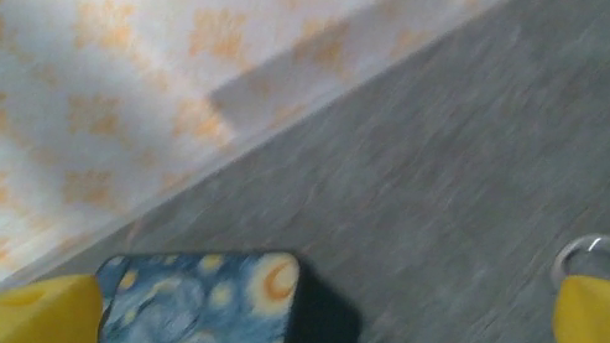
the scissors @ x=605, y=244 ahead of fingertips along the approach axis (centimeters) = 13
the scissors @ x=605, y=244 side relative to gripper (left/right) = right
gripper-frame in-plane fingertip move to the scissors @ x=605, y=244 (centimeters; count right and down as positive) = (15, 10)
